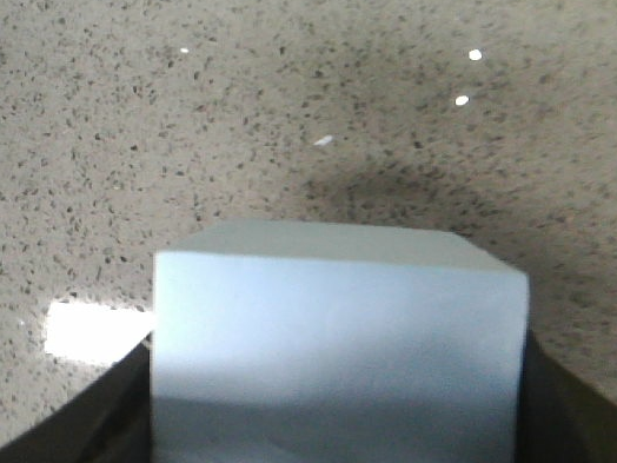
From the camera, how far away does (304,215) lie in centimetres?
21.2

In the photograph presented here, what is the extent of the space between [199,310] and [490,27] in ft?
0.562

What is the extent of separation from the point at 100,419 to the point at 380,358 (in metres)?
0.041

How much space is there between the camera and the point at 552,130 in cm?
21.0

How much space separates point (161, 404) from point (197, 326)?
1.3 cm

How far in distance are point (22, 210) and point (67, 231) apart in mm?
18

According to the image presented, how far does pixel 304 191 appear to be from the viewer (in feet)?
0.695

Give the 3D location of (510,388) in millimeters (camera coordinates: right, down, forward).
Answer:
(31, 24, 92)

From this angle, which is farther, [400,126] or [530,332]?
[400,126]

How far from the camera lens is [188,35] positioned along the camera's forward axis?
0.214 m

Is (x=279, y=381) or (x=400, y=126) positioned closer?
(x=279, y=381)

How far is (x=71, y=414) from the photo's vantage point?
8.4 cm

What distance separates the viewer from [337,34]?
0.699 feet

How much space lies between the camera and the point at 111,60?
21.5cm

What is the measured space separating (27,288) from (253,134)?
0.324ft

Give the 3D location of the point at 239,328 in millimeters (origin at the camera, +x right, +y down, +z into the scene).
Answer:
(-11, 15, 91)

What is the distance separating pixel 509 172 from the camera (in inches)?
8.29

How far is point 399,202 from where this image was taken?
211mm

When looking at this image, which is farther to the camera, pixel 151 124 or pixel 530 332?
pixel 151 124

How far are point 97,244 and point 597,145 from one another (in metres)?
0.186

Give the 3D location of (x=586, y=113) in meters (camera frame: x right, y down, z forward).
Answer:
(0.102, -0.043, 0.210)
